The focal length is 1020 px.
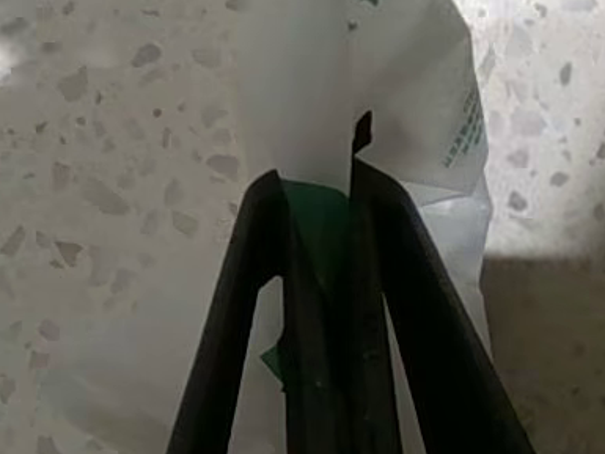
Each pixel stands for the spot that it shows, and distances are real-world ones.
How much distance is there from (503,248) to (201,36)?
0.06 m

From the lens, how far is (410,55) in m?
0.12

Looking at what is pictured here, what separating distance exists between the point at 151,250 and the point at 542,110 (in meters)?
0.06

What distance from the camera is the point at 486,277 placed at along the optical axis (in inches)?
6.29

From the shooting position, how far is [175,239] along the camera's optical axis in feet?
0.51

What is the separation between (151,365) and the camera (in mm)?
157

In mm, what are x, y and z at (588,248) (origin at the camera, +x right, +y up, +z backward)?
(43, -3, -159)

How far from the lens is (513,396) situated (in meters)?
0.17

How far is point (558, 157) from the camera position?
0.16 meters

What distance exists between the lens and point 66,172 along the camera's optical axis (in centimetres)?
15.0

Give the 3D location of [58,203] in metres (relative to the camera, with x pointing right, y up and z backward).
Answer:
(-0.037, 0.004, -0.151)

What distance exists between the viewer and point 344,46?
0.12 m

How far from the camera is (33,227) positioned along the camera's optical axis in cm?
15.2

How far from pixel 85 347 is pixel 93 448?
1.7 cm

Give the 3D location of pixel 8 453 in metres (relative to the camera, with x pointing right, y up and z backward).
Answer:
(-0.047, -0.036, -0.161)

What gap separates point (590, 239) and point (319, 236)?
59mm
